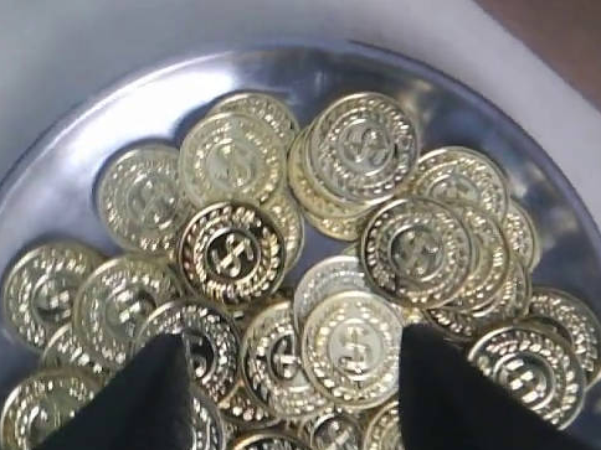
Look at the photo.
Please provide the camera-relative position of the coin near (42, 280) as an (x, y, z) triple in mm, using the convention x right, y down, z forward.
(-75, 24, 192)
